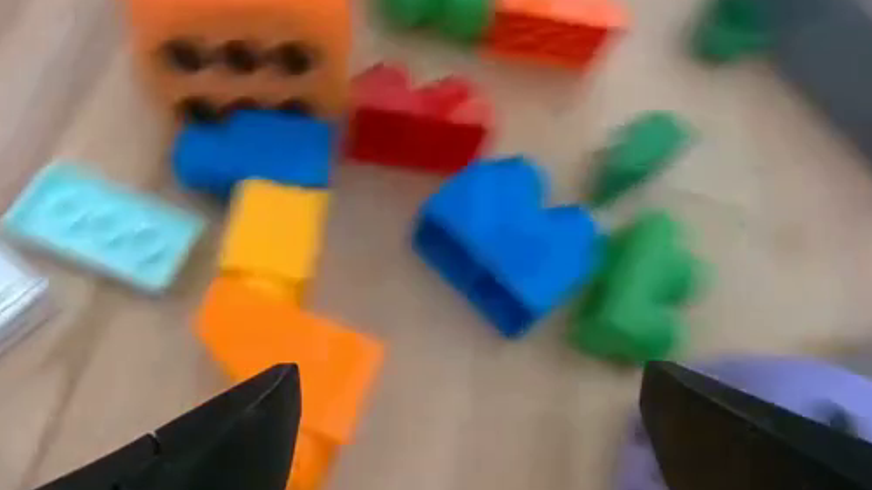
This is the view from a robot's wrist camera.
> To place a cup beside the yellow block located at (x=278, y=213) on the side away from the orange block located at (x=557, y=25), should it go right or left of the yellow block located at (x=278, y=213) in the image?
Left
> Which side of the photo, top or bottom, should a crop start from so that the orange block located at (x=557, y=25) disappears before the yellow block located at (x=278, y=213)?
Top
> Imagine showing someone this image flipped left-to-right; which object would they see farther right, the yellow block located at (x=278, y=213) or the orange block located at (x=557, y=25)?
The yellow block
